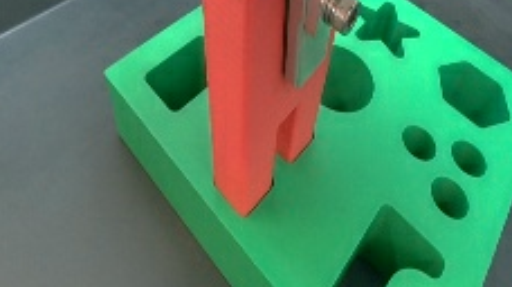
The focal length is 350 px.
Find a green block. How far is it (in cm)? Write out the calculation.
Location: (367, 258)
Opposite edges: (221, 270), (497, 63)
Span in the image = √((497 − 221)² + (270 − 63)²) = 345 px
Physical span ≈ 24.1 cm
Depth = focal length × physical span / span in the image = 350 × 24.1 / 345 = 24.4 cm
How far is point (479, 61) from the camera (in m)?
0.274
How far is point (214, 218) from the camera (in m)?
0.188
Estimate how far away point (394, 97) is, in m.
0.244
